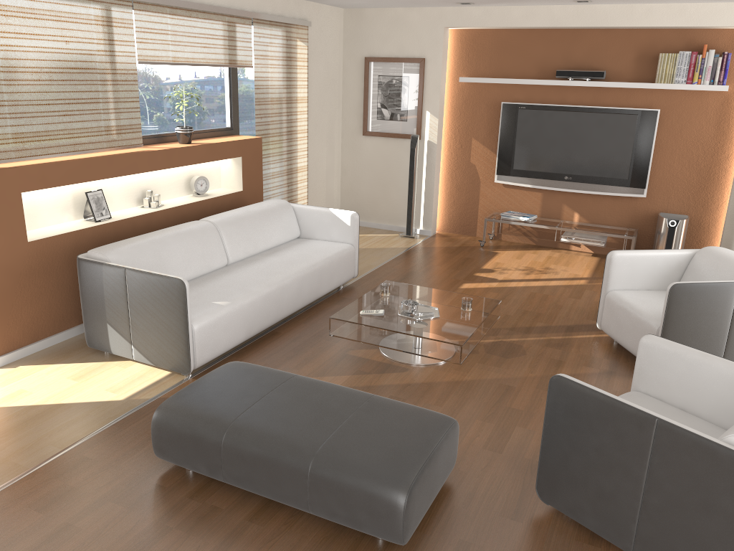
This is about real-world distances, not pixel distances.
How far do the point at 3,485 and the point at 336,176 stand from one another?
5.52 m

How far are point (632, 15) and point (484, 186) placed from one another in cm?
228

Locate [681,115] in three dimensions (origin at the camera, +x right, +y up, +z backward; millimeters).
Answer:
(3115, 1581, -6299)

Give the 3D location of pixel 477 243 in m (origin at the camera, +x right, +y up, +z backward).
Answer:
(1.26, 0.36, -7.25)

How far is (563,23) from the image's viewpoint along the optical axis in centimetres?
632

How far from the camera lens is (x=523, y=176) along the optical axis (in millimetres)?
7039

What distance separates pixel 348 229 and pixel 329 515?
3300 mm

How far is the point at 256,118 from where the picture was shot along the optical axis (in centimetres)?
610

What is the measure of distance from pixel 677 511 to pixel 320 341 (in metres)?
2.65

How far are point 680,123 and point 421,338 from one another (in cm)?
401

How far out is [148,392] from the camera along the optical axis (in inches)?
146

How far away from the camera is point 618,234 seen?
6434 millimetres

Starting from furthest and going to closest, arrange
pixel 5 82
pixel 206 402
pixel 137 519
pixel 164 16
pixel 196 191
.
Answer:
pixel 196 191, pixel 164 16, pixel 5 82, pixel 206 402, pixel 137 519

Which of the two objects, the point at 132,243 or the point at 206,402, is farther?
the point at 132,243

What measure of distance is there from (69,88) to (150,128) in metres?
1.07

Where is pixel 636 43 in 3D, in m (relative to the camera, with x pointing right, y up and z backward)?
(2.68, 2.30, -6.31)

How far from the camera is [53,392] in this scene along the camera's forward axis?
3674 millimetres

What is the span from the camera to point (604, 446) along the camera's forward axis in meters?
2.48

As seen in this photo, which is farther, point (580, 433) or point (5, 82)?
point (5, 82)

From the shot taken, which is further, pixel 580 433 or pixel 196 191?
pixel 196 191

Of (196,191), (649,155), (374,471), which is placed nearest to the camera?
(374,471)

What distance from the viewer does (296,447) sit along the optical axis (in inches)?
103

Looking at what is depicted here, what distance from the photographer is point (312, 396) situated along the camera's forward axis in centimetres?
300
